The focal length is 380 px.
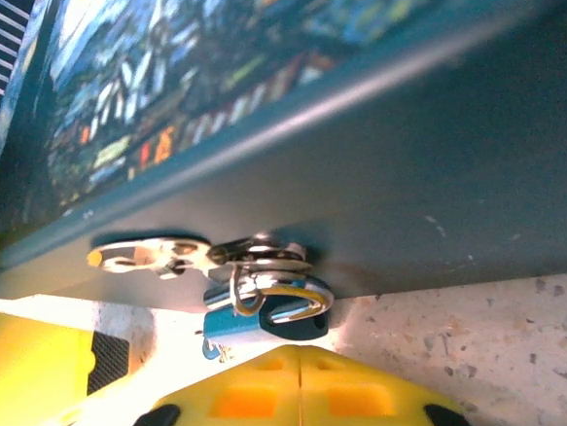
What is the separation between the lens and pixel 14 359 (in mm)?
146

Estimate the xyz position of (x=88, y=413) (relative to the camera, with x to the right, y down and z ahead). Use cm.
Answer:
(-8.0, 8.3, 15.5)

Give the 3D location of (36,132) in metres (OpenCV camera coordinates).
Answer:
(-0.049, -0.016, 0.077)

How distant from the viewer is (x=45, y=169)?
64mm

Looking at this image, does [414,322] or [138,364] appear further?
[138,364]

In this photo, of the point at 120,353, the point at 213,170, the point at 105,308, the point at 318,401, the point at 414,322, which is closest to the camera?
the point at 213,170

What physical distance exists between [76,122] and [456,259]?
0.067 metres

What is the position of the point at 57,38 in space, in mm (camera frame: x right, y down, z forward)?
(-52, -40, 90)

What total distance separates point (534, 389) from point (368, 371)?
0.032 metres

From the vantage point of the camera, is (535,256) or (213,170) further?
(535,256)

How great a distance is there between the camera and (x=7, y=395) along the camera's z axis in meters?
0.139

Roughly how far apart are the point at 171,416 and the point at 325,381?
28mm

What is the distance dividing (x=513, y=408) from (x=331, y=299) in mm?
42

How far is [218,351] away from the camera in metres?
0.132

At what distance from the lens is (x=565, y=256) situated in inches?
2.53

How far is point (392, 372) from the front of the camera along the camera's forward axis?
0.297ft

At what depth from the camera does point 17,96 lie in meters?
0.105

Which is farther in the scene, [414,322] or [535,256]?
[414,322]

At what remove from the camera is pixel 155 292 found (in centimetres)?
9.5

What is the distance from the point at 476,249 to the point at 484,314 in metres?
0.028

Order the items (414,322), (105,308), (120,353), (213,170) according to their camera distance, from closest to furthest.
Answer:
(213,170) < (414,322) < (120,353) < (105,308)

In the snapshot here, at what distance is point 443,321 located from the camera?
86mm

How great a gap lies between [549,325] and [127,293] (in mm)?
94
